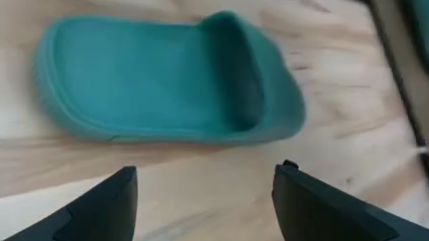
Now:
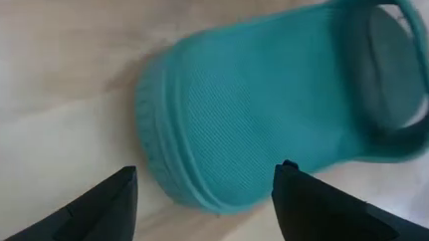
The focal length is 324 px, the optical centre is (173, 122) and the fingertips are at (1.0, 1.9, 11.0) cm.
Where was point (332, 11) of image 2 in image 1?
[201, 32]
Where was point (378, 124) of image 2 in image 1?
[246, 114]
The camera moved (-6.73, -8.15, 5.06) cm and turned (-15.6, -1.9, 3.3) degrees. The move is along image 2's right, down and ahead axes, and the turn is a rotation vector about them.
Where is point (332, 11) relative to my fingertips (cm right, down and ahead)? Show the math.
In image 1: (201, 32)
Lens distortion: small
Without the rotation = (201, 32) rotated by (15.6, 1.9, -3.3) degrees = (207, -76)
Disparity in x = 207 - 332 = -125 px
Pixels from centre = 207 - 173 = 34 px
Depth = (focal length * move right - pixels from centre * move ahead) / disparity = (324 * (-6.73) - 34 * 5.06) / (-125) = (-2180.52 - 172.04) / (-125) = -2352.56 / (-125) = 18.8 cm
Right of the camera ~ 9.4 cm
Down from the camera ~ -6.5 cm
Offset = (right, down, depth) - fingertips = (9.4, -6.5, 18.8) - (1.0, 1.9, 11.0) = (8.4, -8.4, 7.8) cm
Would the fingertips close on that exact spot? no
